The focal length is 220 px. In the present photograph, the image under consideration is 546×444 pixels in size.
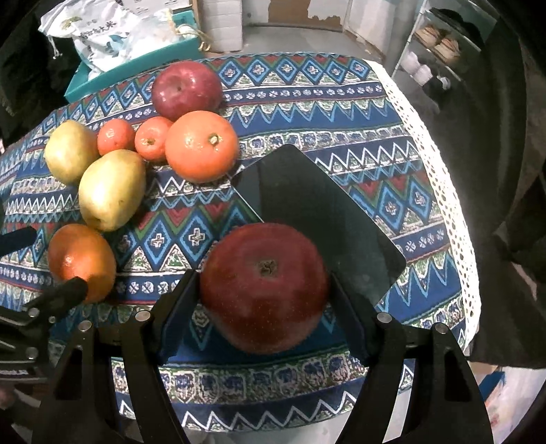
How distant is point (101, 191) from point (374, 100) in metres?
0.306

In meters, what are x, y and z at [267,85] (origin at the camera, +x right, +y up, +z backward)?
(-0.005, 0.168, -0.226)

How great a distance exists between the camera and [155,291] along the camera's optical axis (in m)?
0.149

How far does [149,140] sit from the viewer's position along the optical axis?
16.1 cm

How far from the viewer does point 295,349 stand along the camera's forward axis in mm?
134

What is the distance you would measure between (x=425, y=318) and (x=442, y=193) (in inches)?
5.03

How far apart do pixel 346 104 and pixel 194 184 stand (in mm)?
199

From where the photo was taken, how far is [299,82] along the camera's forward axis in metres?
0.230

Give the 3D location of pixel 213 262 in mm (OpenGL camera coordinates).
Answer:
(-29, -19, -100)

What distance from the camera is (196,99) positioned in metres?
0.165

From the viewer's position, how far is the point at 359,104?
0.223 m

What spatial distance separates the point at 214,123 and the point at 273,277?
126mm

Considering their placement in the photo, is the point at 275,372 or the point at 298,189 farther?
the point at 298,189

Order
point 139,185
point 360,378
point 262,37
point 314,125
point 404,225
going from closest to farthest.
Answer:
1. point 360,378
2. point 139,185
3. point 404,225
4. point 314,125
5. point 262,37

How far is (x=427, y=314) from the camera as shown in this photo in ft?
0.462

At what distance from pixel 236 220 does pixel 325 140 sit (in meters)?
0.122

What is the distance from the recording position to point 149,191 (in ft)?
0.603

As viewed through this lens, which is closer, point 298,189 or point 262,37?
point 298,189

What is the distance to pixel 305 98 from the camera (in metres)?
0.226

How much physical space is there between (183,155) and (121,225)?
0.077 m

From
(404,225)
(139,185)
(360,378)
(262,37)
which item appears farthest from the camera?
(262,37)

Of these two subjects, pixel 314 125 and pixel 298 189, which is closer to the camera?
pixel 298 189

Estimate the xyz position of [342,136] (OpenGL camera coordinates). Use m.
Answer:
(0.075, 0.091, -0.209)
